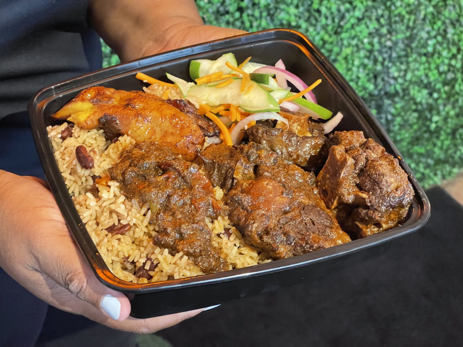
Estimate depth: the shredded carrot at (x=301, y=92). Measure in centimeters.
32.0 cm
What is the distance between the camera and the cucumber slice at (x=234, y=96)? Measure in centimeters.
31.6 cm
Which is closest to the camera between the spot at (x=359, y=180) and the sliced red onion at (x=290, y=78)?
the spot at (x=359, y=180)
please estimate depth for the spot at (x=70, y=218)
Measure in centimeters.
25.8 cm
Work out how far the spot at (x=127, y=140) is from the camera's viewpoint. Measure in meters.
0.290 m
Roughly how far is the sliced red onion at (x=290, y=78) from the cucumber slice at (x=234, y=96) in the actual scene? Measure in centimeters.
4.1 cm
